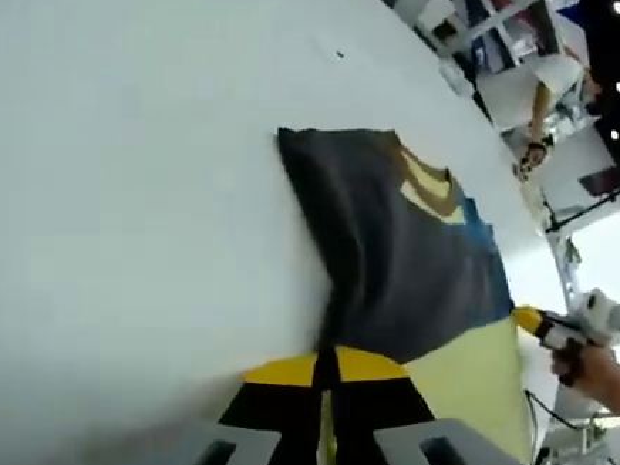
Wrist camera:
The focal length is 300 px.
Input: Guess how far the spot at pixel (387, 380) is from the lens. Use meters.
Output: ~0.08 m
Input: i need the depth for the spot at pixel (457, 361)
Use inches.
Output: ~8 in
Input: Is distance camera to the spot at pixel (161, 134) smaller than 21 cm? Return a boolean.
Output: True
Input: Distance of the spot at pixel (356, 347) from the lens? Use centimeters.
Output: ~14 cm
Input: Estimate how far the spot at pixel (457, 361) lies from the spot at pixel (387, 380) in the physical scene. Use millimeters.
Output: ~171 mm
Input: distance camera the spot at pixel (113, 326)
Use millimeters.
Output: ~82 mm
